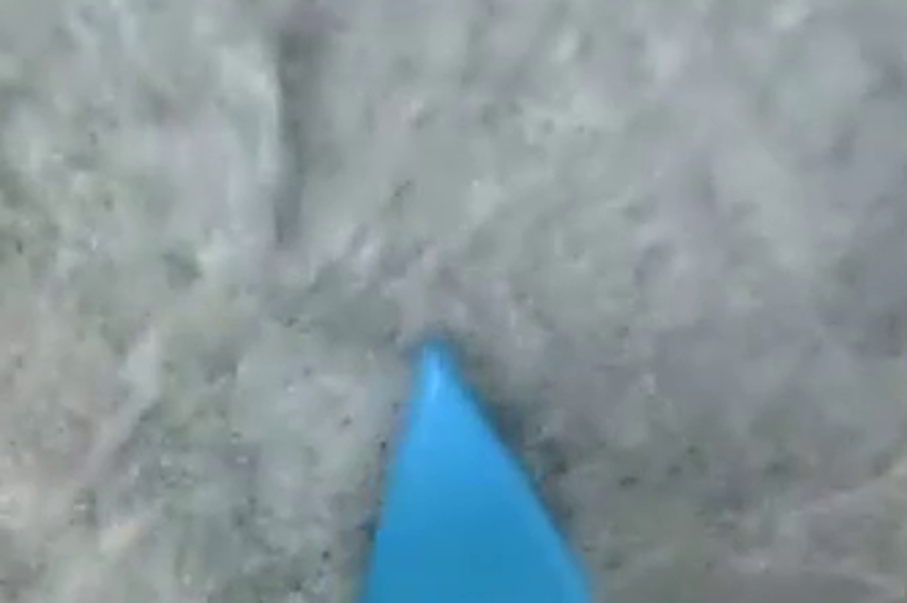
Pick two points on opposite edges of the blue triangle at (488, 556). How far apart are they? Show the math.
True size ≈ 2.4 cm
Opposite edges: (378, 529), (585, 581)
Size in the image = √((585 − 378)² + (581 − 529)²) = 213 px
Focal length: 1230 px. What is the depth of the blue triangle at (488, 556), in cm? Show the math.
Distance from the camera = focal length × true size ÷ size in the image = 1230 × 2.4 ÷ 213 = 13.9 cm
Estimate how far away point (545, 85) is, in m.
0.118
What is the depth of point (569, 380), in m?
0.131
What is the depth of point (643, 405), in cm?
13.2
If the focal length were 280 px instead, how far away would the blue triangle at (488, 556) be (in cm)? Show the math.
Distance from the camera = focal length × true size ÷ size in the image = 280 × 2.4 ÷ 213 = 3.2 cm
